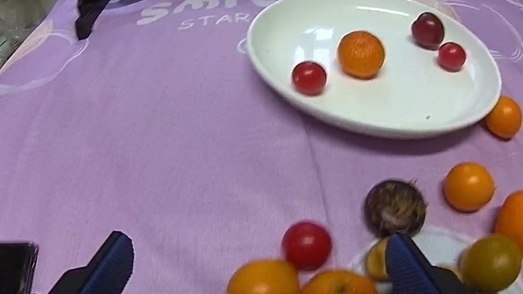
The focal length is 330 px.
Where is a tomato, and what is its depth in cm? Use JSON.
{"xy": [306, 244], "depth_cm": 17.6}
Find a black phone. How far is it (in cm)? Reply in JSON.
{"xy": [1, 268], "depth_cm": 18.1}
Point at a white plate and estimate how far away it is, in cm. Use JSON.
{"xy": [414, 99], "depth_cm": 27.4}
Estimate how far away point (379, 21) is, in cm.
36.0
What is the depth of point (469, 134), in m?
0.250
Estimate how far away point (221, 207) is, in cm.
22.0
